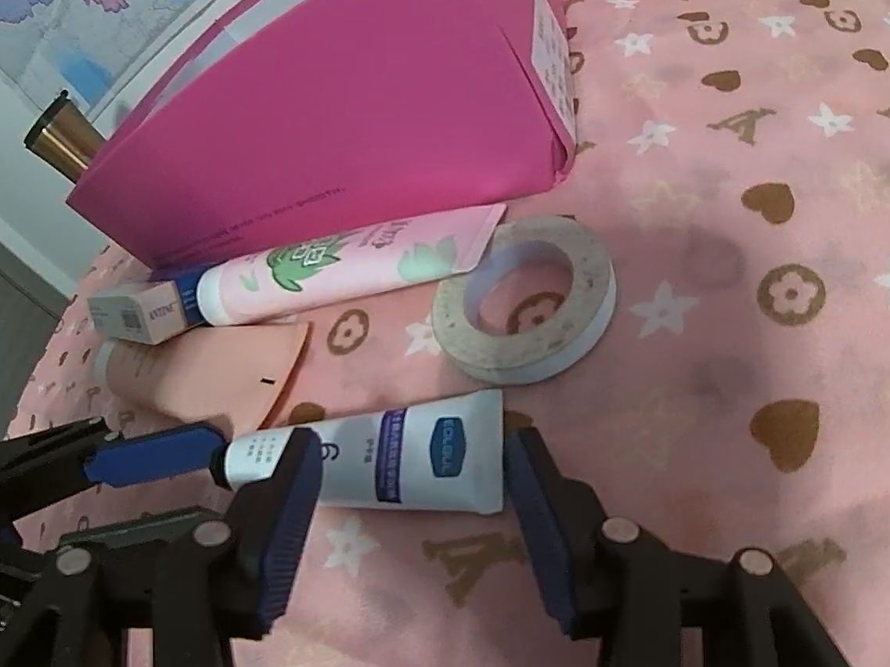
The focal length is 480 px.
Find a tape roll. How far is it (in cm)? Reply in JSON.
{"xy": [503, 360], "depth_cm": 13.4}
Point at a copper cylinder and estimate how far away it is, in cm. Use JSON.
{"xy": [64, 137], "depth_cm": 44.3}
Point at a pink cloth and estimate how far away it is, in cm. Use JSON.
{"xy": [816, 441], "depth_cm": 8.0}
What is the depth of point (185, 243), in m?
0.27
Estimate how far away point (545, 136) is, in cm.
15.5
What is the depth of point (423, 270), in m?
0.16
